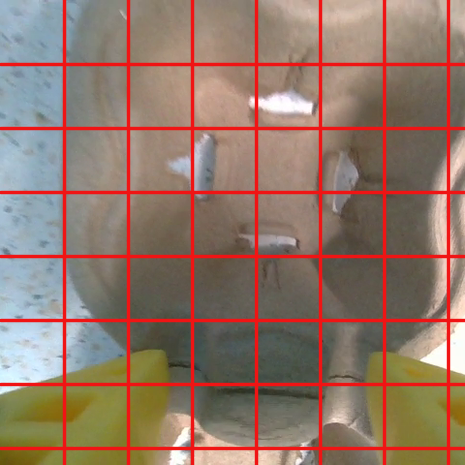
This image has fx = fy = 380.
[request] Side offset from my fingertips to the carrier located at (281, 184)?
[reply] 4 mm to the right.
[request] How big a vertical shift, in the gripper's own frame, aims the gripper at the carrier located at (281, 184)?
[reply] 29 mm up.
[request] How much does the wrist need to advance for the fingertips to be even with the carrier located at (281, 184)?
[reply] About 54 mm.
